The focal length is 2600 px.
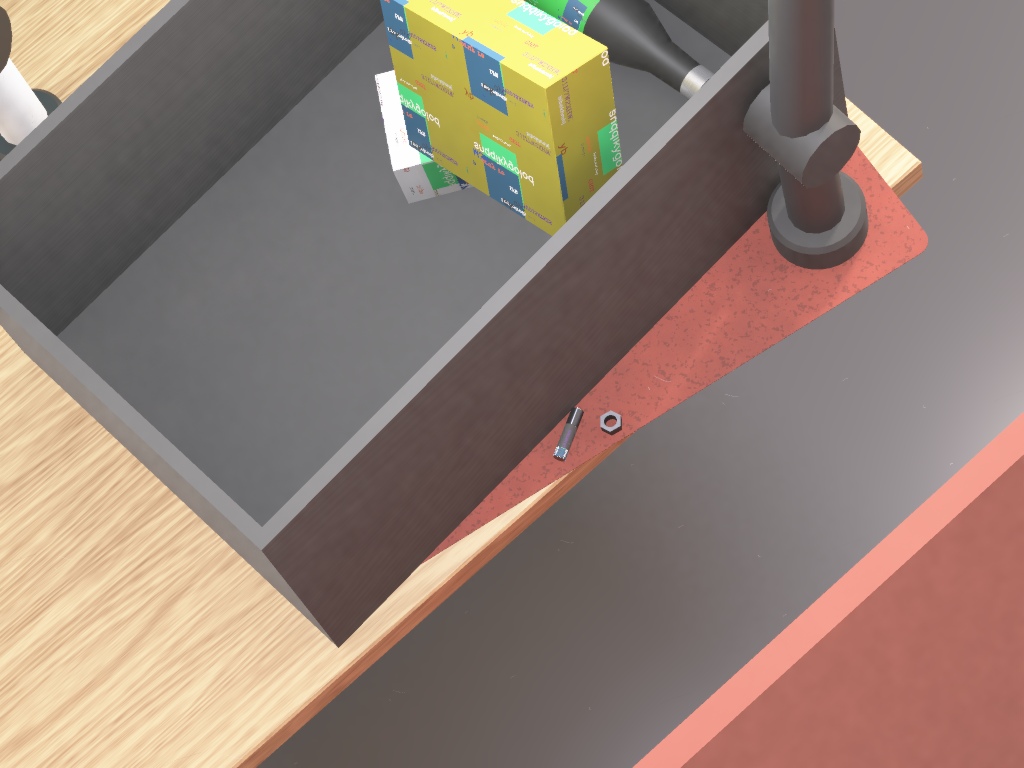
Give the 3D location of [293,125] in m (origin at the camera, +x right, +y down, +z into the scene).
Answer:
(-0.189, -0.224, 2.250)

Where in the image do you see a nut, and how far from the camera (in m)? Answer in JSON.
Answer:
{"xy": [609, 417], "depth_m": 2.077}

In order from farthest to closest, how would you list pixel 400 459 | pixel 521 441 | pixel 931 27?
pixel 931 27, pixel 521 441, pixel 400 459

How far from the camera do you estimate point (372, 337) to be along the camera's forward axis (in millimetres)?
2150

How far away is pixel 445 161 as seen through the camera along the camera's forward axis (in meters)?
2.093

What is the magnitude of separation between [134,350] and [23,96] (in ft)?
0.782

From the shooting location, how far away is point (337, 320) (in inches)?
85.15

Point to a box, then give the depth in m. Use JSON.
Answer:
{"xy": [506, 101], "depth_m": 1.960}

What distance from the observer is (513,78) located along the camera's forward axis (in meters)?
1.933

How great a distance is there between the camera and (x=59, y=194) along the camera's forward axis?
2.089m

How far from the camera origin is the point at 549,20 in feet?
6.447

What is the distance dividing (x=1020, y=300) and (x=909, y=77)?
1.098 feet

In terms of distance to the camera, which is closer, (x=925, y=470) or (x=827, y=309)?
(x=827, y=309)

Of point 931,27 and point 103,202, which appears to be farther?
point 931,27

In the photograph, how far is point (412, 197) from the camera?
2.187 metres

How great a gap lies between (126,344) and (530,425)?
37.4cm

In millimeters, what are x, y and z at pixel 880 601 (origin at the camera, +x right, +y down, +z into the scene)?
(227, 134, 1598)

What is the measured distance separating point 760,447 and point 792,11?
50.29 inches

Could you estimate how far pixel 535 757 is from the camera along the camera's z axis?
9.622ft
